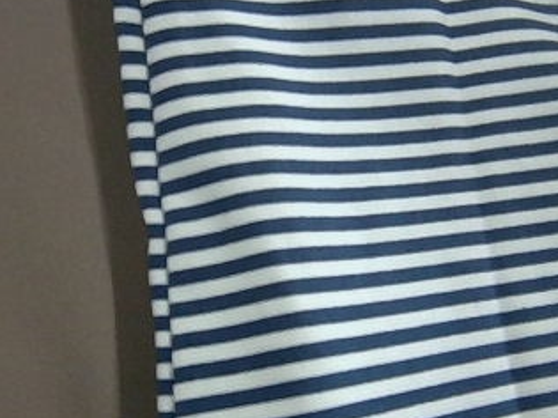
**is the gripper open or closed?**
can't tell, no gripper in view

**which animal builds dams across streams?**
Beavers build dams across streams using branches and mud.

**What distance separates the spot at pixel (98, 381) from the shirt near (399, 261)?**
7.2 cm

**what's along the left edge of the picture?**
a plain brownish-grey surface

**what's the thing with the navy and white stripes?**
It's a piece of striped fabric, possibly a garment.

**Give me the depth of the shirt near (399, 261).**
18.9 cm

